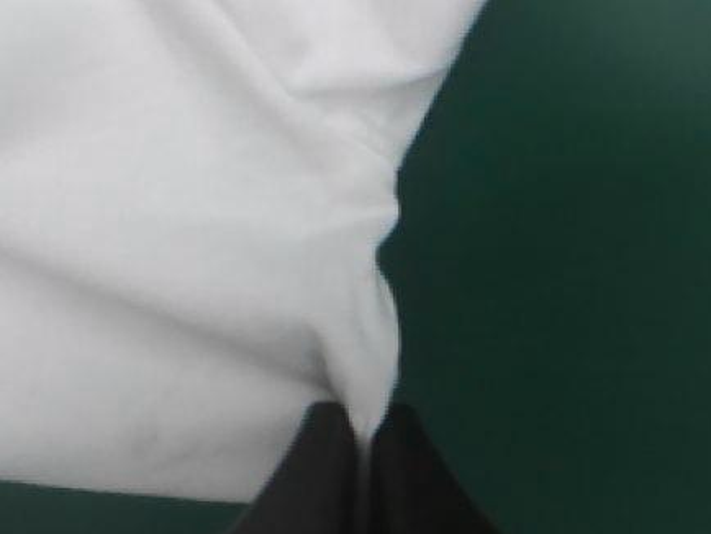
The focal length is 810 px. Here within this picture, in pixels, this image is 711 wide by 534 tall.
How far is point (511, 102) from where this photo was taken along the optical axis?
0.437ft

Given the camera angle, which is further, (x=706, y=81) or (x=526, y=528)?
(x=526, y=528)

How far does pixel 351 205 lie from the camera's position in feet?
0.42

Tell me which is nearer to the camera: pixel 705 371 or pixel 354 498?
pixel 354 498

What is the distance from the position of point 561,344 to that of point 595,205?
0.03m

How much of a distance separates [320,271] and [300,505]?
0.152 feet

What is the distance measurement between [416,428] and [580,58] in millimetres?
64

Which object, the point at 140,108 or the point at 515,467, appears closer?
the point at 140,108

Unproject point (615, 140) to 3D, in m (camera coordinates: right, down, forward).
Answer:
(0.043, -0.021, 0.134)

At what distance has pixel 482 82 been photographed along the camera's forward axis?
0.434 feet

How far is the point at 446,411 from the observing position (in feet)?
0.53

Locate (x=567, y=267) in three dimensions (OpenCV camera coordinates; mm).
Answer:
(38, 0, 146)

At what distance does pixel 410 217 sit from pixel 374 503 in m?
0.06

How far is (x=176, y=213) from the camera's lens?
129mm

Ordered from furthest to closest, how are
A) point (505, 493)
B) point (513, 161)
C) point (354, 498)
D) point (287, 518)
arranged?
point (505, 493), point (513, 161), point (354, 498), point (287, 518)

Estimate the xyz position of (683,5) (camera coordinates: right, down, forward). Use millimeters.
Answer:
(50, -40, 123)

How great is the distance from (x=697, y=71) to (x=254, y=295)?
0.08 metres

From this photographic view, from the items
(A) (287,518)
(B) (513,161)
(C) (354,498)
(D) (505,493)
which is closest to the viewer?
(A) (287,518)

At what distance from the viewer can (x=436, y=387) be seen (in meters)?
0.16

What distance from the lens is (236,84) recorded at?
0.12m

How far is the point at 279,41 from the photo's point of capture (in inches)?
4.89

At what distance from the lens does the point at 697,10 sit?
4.85 inches

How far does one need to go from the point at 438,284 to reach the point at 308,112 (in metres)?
0.04
